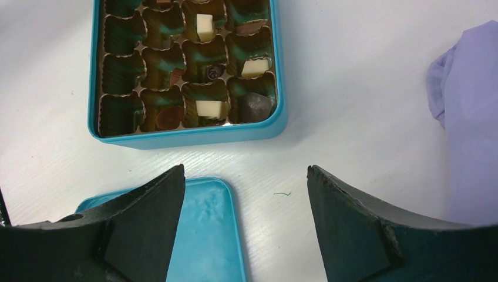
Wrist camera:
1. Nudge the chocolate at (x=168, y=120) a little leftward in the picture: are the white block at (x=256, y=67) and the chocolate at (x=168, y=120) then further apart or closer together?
further apart
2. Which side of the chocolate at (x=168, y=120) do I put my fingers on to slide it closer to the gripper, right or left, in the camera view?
left
